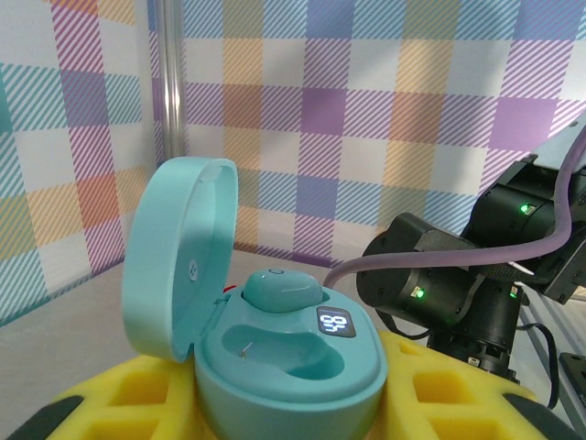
What depth would a depth sensor at the camera report for the small display @ [334, 321]? In cm, please. Round it.
8 cm
Sanity check: how long is the blue earbud @ [276, 291] really? In cm, please. Round it.
2 cm
Give the 3D distance separating the blue earbud @ [276, 291] and the teal charging case @ [289, 357]. In cm, please. Round it.
2 cm
